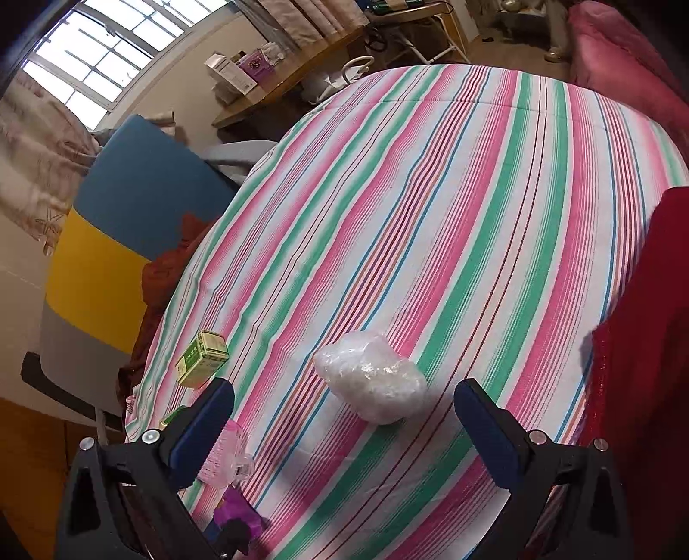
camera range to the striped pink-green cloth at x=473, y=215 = 17 centimeters
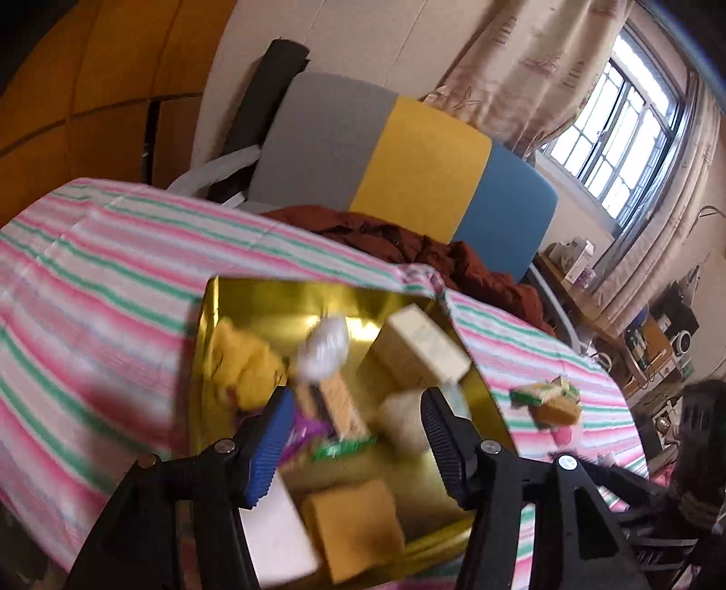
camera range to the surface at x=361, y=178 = 85 centimeters
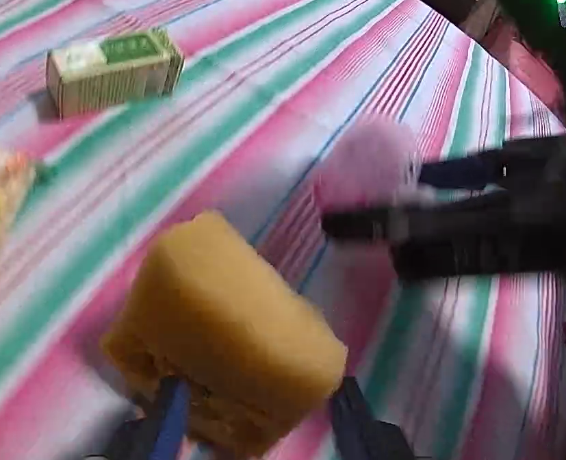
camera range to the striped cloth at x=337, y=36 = 35 centimeters
